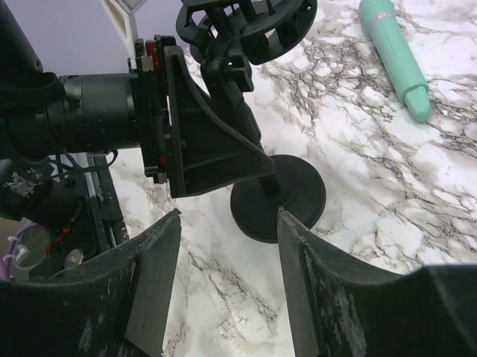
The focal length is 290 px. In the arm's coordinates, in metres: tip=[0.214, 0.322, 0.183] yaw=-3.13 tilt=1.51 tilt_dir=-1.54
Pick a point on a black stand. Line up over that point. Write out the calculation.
Black stand: at (224, 51)
Going straight down, the gripper lands at: (290, 299)
Offset right in the picture ~ 0.007 m (as if seen from straight overhead; perspective puts the point's pixel left of the landing spot)
Offset up in the picture ~ 0.106 m
Picture right, in the arm's axes = (cos(yaw), sin(yaw)) = (cos(-3.13), sin(-3.13)) = (-1.000, -0.012)
Picture up, in the arm's axes = (-sin(yaw), cos(yaw)) = (0.012, -1.000)
Move = offset right * picture right + offset up * picture up = 0.007 * (-1.000, -0.012) + 0.106 * (0.012, -1.000) = (-0.006, -0.106) m
Target = tip + move = (0.214, 0.322) + (-0.006, -0.106) = (0.208, 0.216) m
Length of the move = sqrt((-0.006)**2 + (-0.106)**2) = 0.106 m
Already lined up (within 0.02 m)? 0.106 >= 0.02, so no
